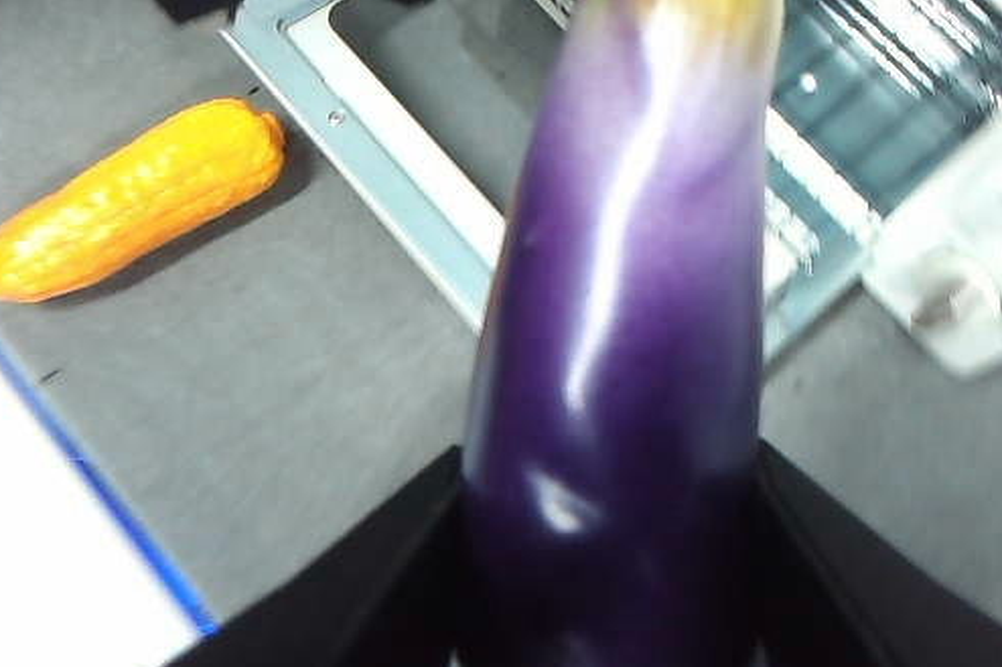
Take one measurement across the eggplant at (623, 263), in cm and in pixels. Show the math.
True span: about 2.7 cm
Edge pixels: (502, 258), (760, 270)
Apparent span = sqrt((760 - 502)^2 + (270 - 258)^2) = 258 px
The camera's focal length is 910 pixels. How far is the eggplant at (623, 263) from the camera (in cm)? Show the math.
Distance from the camera = focal length * true span / apparent span = 910 * 2.7 / 258 = 9.5 cm
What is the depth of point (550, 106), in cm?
9.5
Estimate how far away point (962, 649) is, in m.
0.07
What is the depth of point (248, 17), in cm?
46.6
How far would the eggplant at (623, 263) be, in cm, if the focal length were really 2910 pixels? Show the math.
Distance from the camera = focal length * true span / apparent span = 2910 * 2.7 / 258 = 30.5 cm
